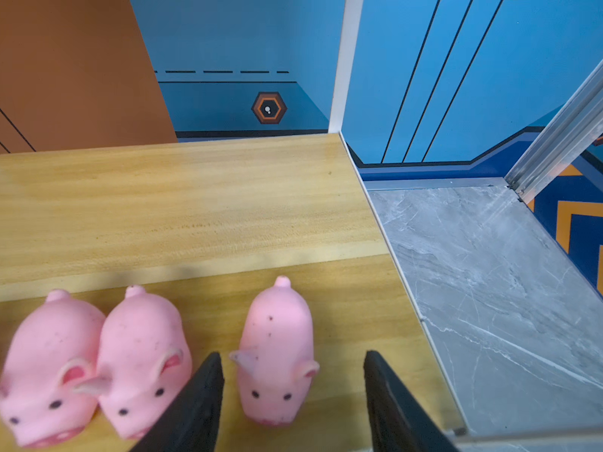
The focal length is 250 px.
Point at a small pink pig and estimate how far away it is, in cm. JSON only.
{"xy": [273, 356], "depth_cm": 9.4}
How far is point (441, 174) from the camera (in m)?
0.460
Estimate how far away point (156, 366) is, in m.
0.093
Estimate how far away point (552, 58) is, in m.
0.332
